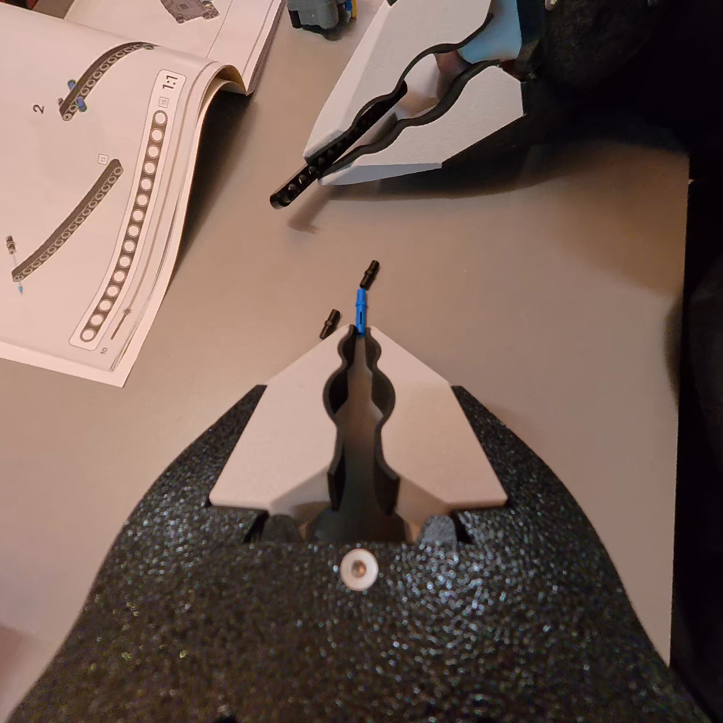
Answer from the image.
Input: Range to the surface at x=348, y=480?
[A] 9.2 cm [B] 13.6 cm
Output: [B] 13.6 cm
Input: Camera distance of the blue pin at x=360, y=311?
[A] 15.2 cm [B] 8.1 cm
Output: [A] 15.2 cm
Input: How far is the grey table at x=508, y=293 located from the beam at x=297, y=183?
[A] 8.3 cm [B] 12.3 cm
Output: [B] 12.3 cm
